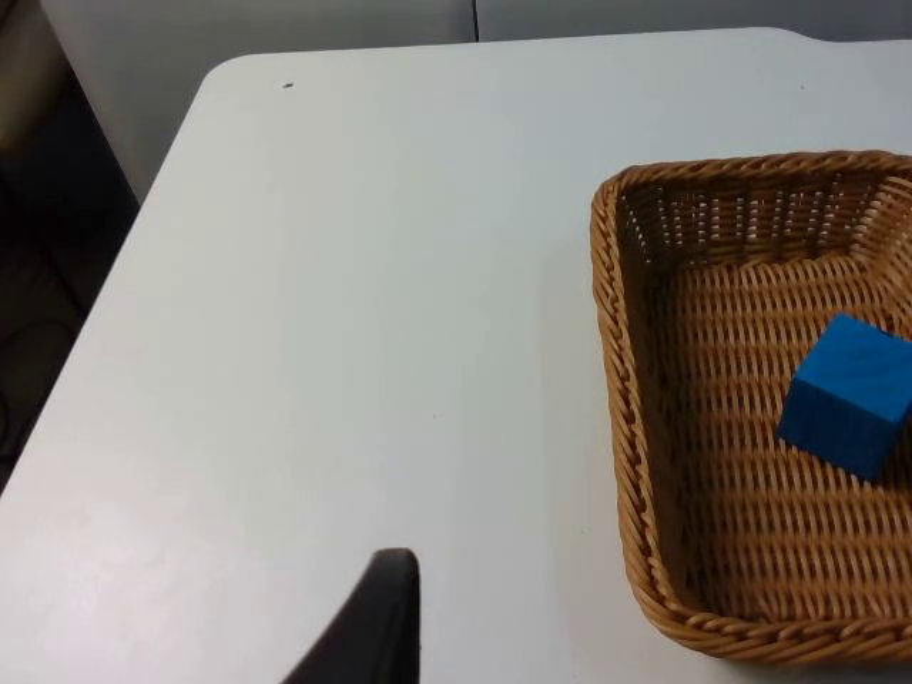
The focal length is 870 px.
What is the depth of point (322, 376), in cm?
54.2
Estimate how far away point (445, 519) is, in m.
0.465
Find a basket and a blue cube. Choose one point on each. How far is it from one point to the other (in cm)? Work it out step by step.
Basket: at (614, 358), depth ≈ 44.1 cm
Blue cube: at (850, 395), depth ≈ 41.0 cm
Difference in the image plane ≈ 10.5 cm
Depth difference = 44.1 - 41.0 = 3.1 cm
Total distance = √(difference in the image plane² + depth difference²) = √(10.5² + 3.1²) = 10.9 cm
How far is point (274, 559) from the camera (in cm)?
46.1
